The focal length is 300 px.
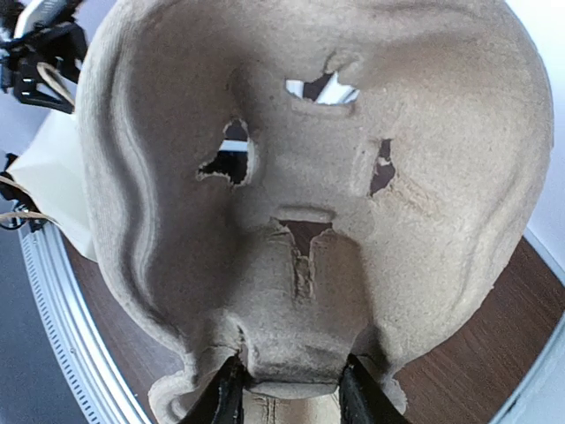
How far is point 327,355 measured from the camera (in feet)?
0.26

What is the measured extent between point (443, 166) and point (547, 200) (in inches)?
20.07

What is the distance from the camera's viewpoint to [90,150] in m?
0.05

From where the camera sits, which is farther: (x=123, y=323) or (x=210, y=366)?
(x=123, y=323)

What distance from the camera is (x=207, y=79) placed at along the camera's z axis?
0.199 ft

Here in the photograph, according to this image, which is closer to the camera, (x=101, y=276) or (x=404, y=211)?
(x=404, y=211)

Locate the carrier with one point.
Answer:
(309, 177)

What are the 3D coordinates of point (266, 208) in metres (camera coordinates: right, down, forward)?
(-0.007, 0.000, 0.097)

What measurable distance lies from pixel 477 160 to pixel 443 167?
1.0 cm

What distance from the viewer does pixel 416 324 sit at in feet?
0.25

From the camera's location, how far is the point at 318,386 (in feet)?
0.26

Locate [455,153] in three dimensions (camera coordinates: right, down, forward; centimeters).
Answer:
(4.2, -1.4, 6.6)

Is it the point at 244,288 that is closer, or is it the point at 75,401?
the point at 244,288

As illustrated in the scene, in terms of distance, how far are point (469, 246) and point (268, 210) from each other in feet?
0.20

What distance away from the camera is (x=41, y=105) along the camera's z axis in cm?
22.8

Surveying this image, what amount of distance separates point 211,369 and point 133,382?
0.46 m

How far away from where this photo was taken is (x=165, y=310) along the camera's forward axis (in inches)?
2.78

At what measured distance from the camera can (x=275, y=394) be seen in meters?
0.08
